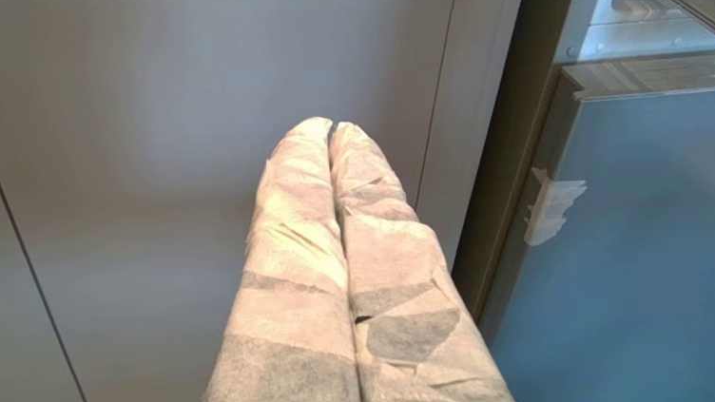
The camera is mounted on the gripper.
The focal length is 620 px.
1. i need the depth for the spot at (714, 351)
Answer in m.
0.989 metres
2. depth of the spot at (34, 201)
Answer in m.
0.604 metres
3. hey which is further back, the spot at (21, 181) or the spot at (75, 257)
The spot at (75, 257)
